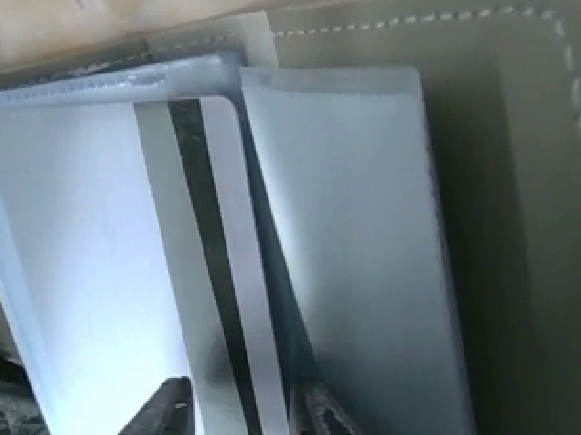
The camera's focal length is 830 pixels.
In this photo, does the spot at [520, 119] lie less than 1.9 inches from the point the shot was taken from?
no
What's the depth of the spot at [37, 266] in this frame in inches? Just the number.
6.4
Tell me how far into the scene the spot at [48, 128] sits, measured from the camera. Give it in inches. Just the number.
5.8
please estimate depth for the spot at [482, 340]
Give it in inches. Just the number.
4.6
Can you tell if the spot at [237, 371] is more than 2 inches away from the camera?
yes
